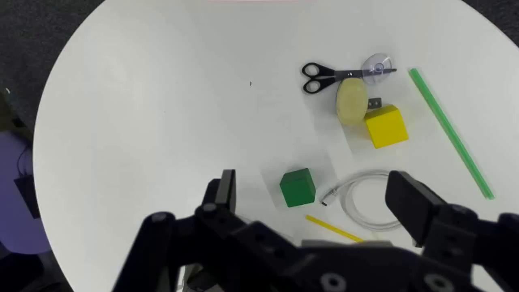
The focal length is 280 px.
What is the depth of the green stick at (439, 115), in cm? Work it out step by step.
Actual size ~ 25.4 cm
Edges: (411, 69), (491, 199)
Size in the image = sqrt((491 - 411)**2 + (199 - 69)**2) = 153 px
Distance from the camera = focal length * actual size / size in the image = 280 * 25.4 / 153 = 46.5 cm
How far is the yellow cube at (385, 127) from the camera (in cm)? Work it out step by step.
Actual size ~ 5.8 cm
Edges: (379, 108), (391, 144)
Size in the image = sqrt((391 - 379)**2 + (144 - 108)**2) = 38 px
Distance from the camera = focal length * actual size / size in the image = 280 * 5.8 / 38 = 42.7 cm
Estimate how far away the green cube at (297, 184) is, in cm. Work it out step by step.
Actual size ~ 6.4 cm
Edges: (294, 170), (302, 205)
Size in the image = sqrt((302 - 294)**2 + (205 - 170)**2) = 36 px
Distance from the camera = focal length * actual size / size in the image = 280 * 6.4 / 36 = 49.8 cm
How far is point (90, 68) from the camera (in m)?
0.587
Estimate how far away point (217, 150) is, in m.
0.564
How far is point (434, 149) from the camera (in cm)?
45.8
